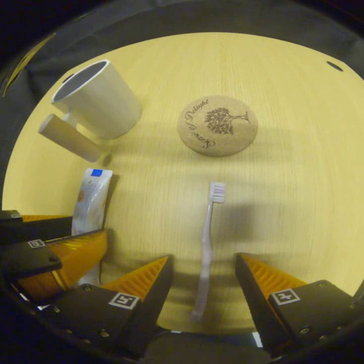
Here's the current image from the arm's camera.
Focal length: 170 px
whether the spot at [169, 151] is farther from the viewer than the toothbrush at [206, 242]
Yep
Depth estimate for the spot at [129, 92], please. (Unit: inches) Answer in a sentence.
The distance from the camera to the spot at [129, 92] is 5.7 inches.
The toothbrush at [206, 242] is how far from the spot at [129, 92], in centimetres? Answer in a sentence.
Going straight from the spot at [129, 92] to the toothbrush at [206, 242] covers 18.7 centimetres.
